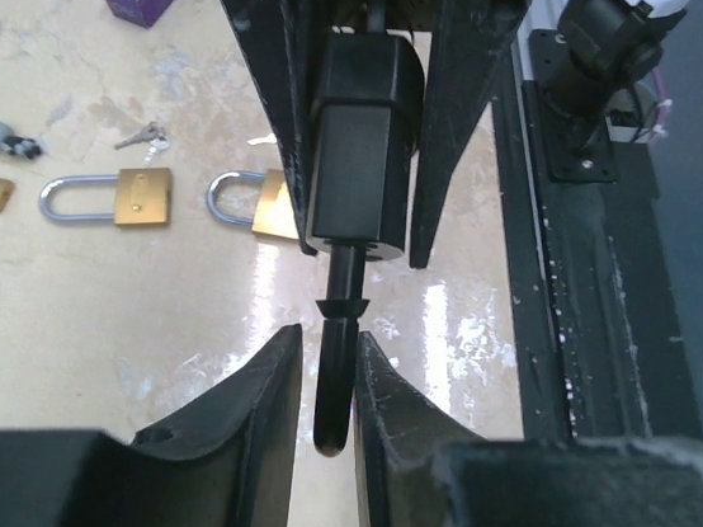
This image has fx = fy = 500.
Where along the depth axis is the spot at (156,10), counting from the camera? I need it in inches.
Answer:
21.0 in
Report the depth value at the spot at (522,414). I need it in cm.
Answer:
41.1 cm
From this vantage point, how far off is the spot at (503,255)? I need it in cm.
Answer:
46.6 cm
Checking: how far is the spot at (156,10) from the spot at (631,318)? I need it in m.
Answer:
0.576 m
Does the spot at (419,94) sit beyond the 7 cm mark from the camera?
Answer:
yes
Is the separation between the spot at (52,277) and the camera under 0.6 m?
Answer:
yes
